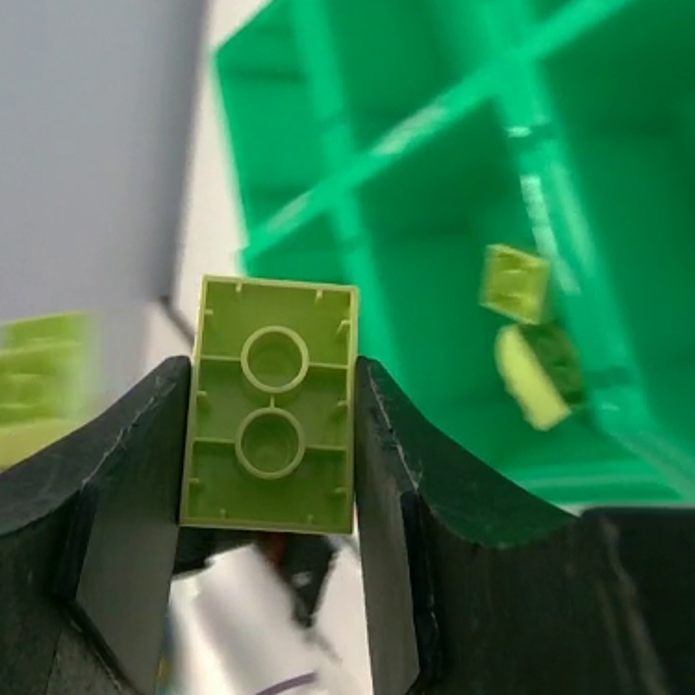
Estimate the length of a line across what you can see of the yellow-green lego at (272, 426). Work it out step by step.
True size ≈ 4.7 cm
Endpoints: (265, 531), (283, 283)
Apparent size = √((283 - 265)² + (531 - 283)²) = 249 px
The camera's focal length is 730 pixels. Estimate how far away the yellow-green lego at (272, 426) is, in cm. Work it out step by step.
Distance from the camera = focal length × true size / apparent size = 730 × 4.7 / 249 = 13.8 cm
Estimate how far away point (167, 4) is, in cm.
69.4
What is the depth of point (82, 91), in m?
0.693
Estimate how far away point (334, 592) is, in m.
0.557
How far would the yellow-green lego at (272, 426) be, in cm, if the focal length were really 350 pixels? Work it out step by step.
Distance from the camera = focal length × true size / apparent size = 350 × 4.7 / 249 = 6.6 cm
